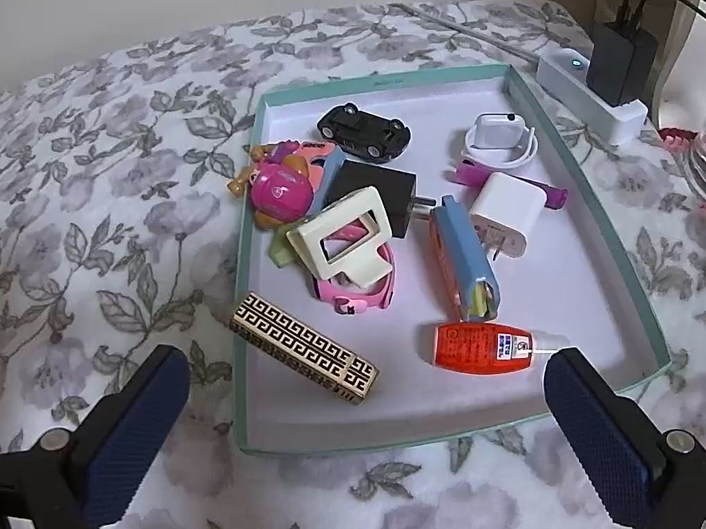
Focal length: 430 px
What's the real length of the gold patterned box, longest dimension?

It measures roughly 8.0 cm.

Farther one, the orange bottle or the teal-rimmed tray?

the teal-rimmed tray

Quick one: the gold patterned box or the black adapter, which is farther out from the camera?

Farther: the black adapter

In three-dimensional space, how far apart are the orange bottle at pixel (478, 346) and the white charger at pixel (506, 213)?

Somewhere around 8.5 cm.

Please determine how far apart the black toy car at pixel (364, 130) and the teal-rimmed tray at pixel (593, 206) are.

It comes to 17.4 cm.

